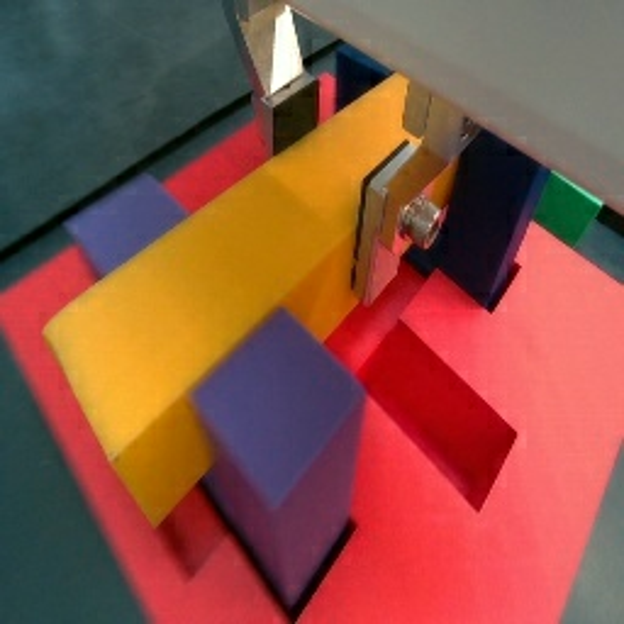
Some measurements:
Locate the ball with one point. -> No ball visible.
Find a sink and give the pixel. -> Can't see any sink.
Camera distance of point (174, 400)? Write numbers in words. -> Nine centimetres.
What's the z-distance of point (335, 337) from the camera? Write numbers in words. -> Nineteen centimetres.
